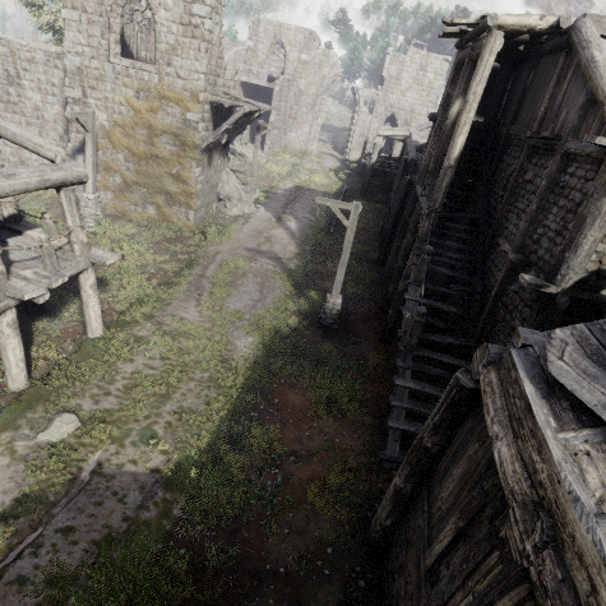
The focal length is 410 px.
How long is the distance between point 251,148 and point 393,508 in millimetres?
34516

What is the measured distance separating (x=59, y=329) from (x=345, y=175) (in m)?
28.6

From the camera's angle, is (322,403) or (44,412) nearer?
(44,412)

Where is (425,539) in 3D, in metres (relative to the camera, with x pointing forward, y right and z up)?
(5.83, 1.76, -3.34)

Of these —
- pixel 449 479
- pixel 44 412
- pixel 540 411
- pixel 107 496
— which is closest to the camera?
pixel 540 411

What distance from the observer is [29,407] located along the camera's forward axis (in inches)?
399

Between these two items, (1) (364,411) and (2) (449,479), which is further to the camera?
(1) (364,411)

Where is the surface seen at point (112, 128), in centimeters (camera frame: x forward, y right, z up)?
(1938, -872, 814)

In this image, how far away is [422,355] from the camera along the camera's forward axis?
36.5 ft

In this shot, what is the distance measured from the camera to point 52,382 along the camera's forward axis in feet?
35.9

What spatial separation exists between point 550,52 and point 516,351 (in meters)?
11.3

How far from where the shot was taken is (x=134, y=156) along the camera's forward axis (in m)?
19.8

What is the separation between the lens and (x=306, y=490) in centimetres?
932

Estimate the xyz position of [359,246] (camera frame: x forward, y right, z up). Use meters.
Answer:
(22.32, 3.18, 3.14)

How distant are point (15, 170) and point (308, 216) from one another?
1757 cm

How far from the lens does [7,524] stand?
7715 mm

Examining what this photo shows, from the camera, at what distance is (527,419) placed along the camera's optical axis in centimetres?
408

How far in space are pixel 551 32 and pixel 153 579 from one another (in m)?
15.3

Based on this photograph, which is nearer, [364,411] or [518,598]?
[518,598]

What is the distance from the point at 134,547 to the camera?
7.40 metres

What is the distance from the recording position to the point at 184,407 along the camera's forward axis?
423 inches

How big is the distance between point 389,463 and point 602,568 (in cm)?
759

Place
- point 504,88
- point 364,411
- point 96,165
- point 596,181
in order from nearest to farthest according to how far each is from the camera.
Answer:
point 596,181
point 364,411
point 504,88
point 96,165
